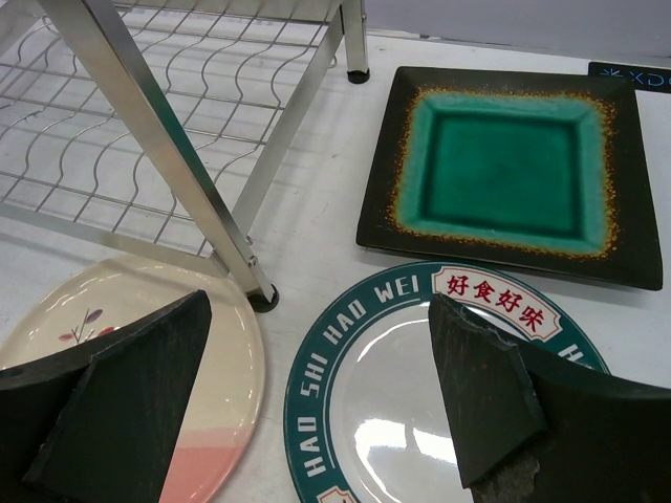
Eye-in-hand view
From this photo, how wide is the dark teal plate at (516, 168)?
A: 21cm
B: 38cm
A
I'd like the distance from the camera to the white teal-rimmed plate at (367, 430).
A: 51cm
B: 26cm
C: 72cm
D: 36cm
B
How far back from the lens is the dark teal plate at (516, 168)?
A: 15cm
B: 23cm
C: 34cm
C
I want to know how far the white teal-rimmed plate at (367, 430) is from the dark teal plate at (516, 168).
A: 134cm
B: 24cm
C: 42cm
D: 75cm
B
